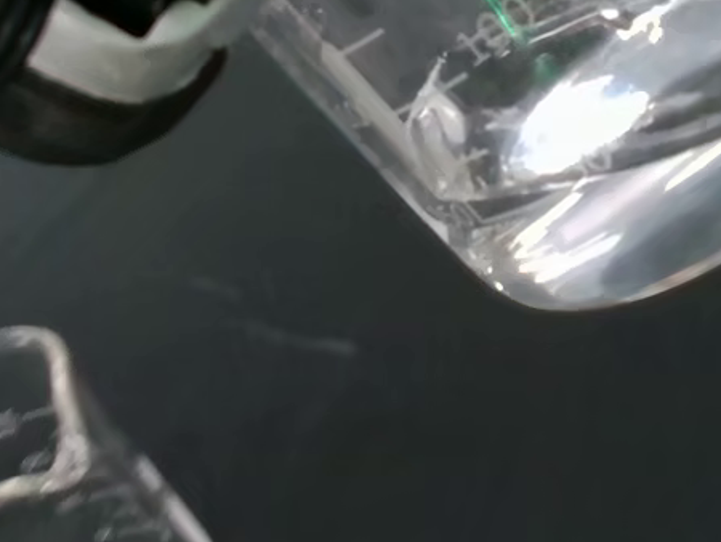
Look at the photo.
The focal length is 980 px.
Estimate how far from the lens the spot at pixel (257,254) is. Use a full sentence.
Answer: The spot at pixel (257,254) lies at roughly 437 millimetres from the camera.
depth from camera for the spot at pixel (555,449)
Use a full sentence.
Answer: The estimated depth of the spot at pixel (555,449) from the camera is 290 millimetres.
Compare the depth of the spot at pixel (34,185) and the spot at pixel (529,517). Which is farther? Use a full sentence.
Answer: Of the spot at pixel (34,185) and the spot at pixel (529,517), the one with the larger depth is the spot at pixel (34,185).
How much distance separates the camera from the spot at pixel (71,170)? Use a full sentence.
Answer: In this image, the depth of the spot at pixel (71,170) is roughly 594 millimetres.
